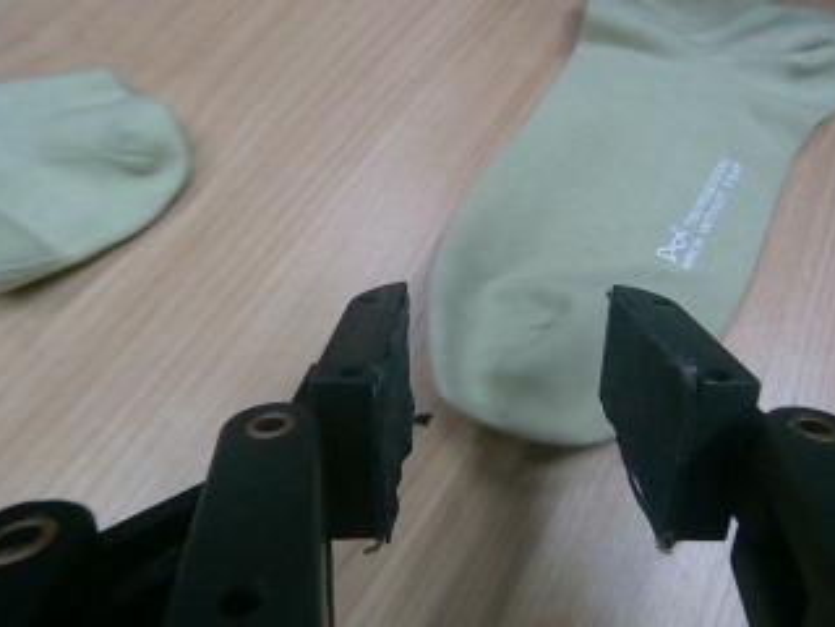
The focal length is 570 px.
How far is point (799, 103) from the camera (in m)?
0.18
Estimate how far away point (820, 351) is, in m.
0.14
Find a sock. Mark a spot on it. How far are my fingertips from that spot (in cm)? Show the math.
Where the fingertips would meet: at (505, 351), depth: about 11.4 cm
Sock: at (624, 197), depth: about 16.5 cm
Forward = object depth - fingertip depth = 16.5 - 11.4 = 5.1 cm
Right of the fingertips: about 3.9 cm
Down from the fingertips: about -4.1 cm
Distance = sqrt(forward^2 + right^2 + down^2) = sqrt(5.1^2 + 3.9^2 + (-4.1)^2) = 7.6 cm
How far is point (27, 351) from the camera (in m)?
0.15
